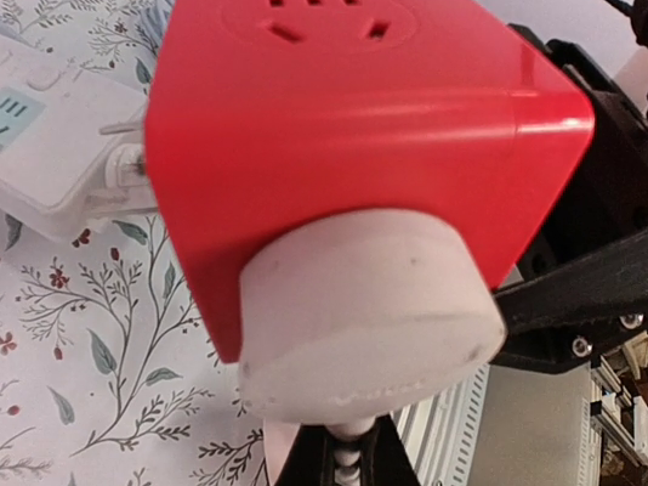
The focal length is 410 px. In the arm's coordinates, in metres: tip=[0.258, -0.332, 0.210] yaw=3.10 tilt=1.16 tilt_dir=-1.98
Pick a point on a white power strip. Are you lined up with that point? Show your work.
White power strip: at (35, 111)
Where the gripper would land, going straight down: (143, 415)
Offset right in the image ≈ -0.111 m
Offset up in the image ≈ 0.104 m
Image right, in the arm's axes = (cos(yaw), sin(yaw)) = (cos(3.10), sin(3.10)) = (-0.999, 0.042)
Image up, in the arm's axes = (-sin(yaw), cos(yaw)) = (-0.042, -0.999)
Move = offset right · image right + offset up · image up = -0.111 · (-0.999, 0.042) + 0.104 · (-0.042, -0.999) = (0.107, -0.109) m
Target = tip + move = (0.258, -0.332) + (0.107, -0.109) = (0.365, -0.441) m
Length of the move = √(0.107² + (-0.109)²) = 0.153 m
Lined up (within 0.02 m)? 0.153 ≥ 0.02, so no
